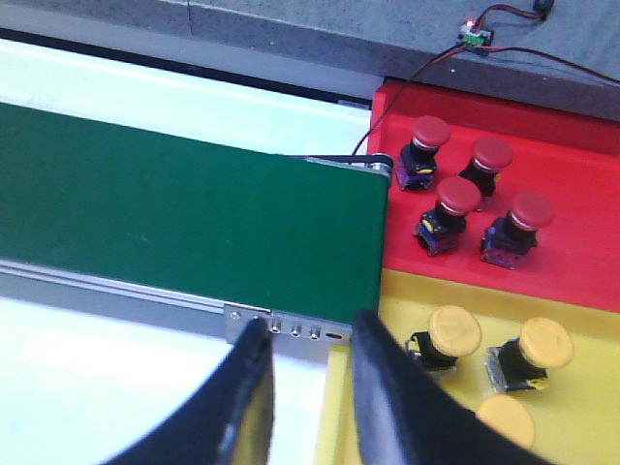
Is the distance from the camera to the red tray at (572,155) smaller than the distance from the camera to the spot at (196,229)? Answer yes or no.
No.
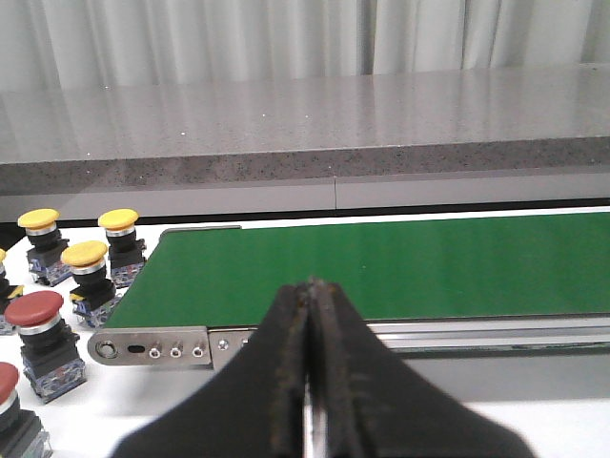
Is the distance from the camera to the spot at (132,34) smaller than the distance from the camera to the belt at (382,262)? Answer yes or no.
No.
